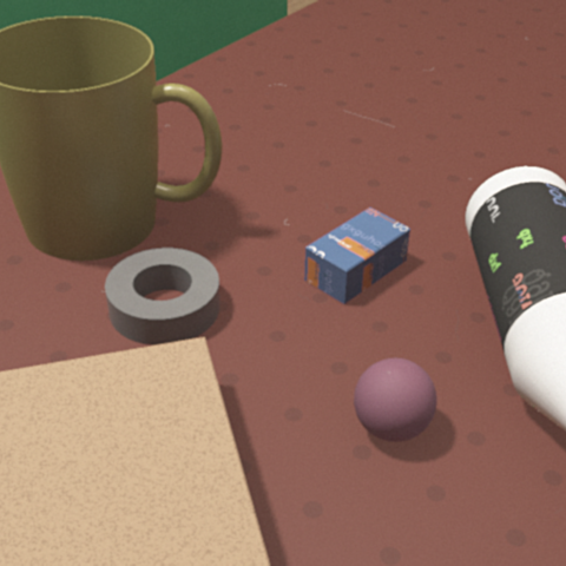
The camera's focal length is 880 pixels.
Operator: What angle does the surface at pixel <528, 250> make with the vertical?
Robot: 59 deg
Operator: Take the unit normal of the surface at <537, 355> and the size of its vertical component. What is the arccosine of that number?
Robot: 64 deg
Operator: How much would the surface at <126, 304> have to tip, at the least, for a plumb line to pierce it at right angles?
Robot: 1 deg
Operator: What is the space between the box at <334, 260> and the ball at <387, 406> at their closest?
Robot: 7.4 cm
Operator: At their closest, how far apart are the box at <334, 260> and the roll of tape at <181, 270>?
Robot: 5.2 cm
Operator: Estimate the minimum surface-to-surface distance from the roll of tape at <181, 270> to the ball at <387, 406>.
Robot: 9.9 cm
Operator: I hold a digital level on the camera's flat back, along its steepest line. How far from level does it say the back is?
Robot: 51 deg
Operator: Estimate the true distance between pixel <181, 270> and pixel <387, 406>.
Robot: 15.8 cm
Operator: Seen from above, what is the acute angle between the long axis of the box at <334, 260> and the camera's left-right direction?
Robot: 46 deg
